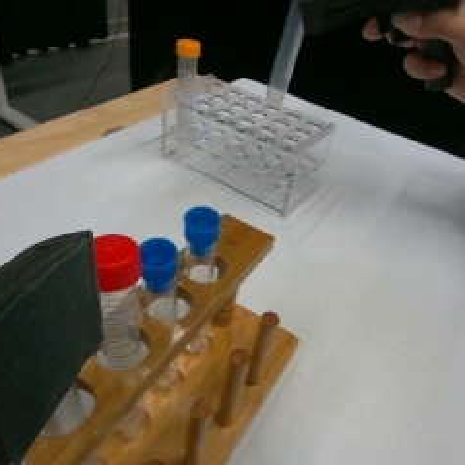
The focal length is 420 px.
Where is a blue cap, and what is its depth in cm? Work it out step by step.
Pixel: (157, 248)
Edges: (158, 239), (158, 291)
Size in pixels = 291 − 239 = 52 px
Physical size ≈ 2.1 cm
Depth = focal length × physical size / size in pixels = 420 × 2.1 / 52 = 17.0 cm
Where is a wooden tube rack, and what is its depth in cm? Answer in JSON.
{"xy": [95, 444], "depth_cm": 14.8}
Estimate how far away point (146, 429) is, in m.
0.21
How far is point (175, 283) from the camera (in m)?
0.17
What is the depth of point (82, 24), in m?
2.31
